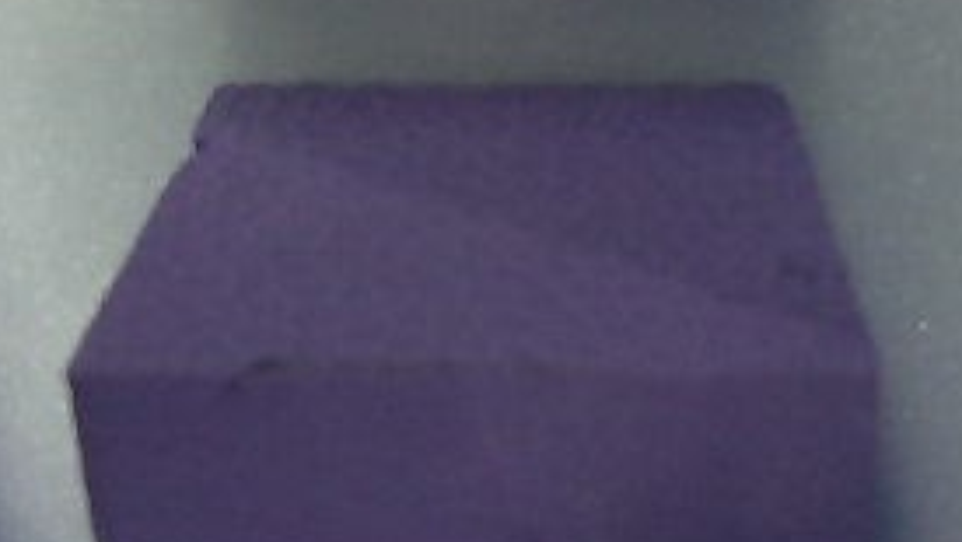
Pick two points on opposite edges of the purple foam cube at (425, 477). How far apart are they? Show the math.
Real size ≈ 6.2 cm
Edge pixels: (85, 477), (876, 477)
Size in pixels = 876 - 85 = 791 px
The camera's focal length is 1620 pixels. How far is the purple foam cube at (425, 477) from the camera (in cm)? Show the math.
Distance from the camera = focal length * real size / size in pixels = 1620 * 6.2 / 791 = 12.7 cm
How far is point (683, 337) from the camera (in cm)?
12.7
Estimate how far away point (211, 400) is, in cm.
12.4
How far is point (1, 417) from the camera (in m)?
0.191
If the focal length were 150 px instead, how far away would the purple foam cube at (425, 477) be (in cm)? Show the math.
Distance from the camera = focal length * real size / size in pixels = 150 * 6.2 / 791 = 1.2 cm
